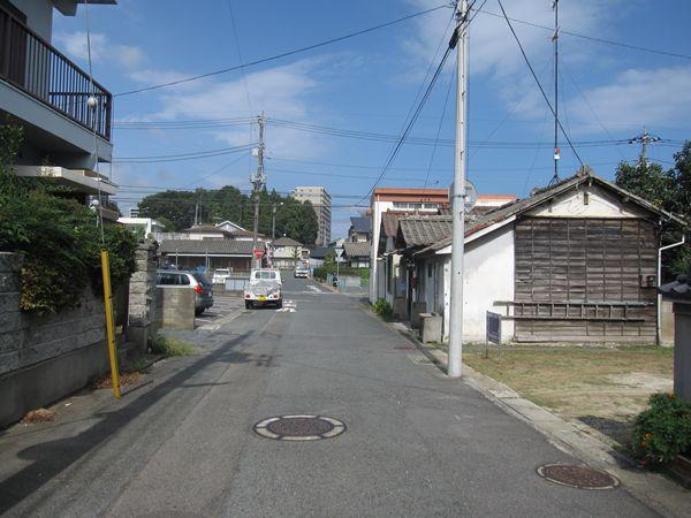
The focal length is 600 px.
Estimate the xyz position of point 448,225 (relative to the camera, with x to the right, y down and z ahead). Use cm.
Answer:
(408, -134, 2367)

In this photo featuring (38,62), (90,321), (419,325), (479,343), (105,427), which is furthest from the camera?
(419,325)

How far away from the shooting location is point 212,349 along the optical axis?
14.3 m

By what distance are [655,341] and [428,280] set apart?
6889 millimetres

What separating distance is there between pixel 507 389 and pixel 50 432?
6821 mm

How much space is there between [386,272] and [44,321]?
80.1 ft

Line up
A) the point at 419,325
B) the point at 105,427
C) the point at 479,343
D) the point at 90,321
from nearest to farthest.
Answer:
1. the point at 105,427
2. the point at 90,321
3. the point at 479,343
4. the point at 419,325

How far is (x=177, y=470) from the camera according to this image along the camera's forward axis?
534 centimetres

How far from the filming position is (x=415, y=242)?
21.5 metres

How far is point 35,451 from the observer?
5.74 metres

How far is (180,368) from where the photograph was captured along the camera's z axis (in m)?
11.1

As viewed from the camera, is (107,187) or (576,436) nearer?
(576,436)

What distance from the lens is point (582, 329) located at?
55.1 ft

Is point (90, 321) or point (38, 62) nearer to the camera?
point (90, 321)

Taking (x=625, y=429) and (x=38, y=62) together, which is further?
(x=38, y=62)

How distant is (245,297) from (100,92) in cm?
1695

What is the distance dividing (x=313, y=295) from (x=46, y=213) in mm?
39874

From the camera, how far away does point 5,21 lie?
36.2 ft

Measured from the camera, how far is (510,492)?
5020 millimetres

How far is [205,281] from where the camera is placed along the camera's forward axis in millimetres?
25516

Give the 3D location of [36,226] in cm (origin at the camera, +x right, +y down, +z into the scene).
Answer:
(-362, -38, 701)

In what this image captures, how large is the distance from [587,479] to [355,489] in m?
2.18

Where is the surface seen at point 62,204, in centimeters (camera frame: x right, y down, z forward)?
(-415, -80, 878)
